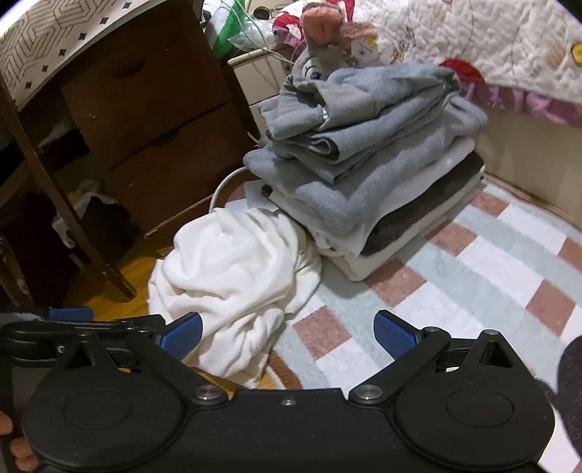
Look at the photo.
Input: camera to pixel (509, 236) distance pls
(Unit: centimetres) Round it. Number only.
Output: 32
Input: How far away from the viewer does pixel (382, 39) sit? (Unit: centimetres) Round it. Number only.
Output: 50
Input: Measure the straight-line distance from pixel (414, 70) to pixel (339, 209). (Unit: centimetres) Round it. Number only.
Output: 22
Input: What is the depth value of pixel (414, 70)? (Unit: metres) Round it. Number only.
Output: 0.27
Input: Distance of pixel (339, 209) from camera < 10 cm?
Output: No
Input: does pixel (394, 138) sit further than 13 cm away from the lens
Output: Yes
